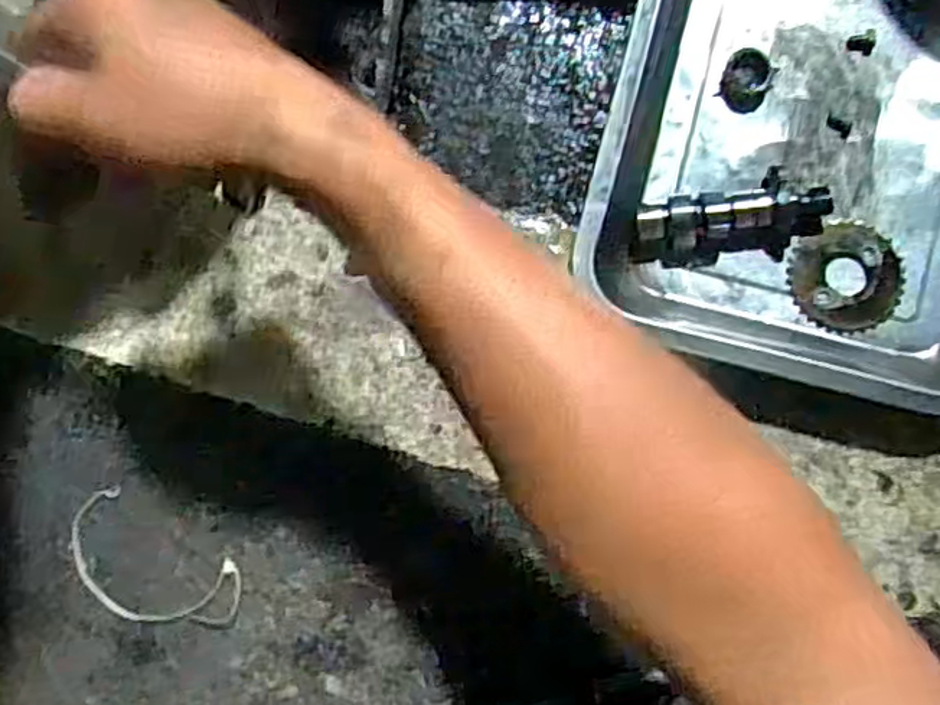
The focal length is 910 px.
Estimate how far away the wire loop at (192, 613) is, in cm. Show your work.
Endpoints: (70, 522), (232, 624)
Actual span ~ 11.7 cm
Span in the image = sqrt((232 - 70)**2 + (624 - 522)**2) = 191 px
Depth = focal length * actual span / span in the image = 910 * 11.7 / 191 = 55.7 cm
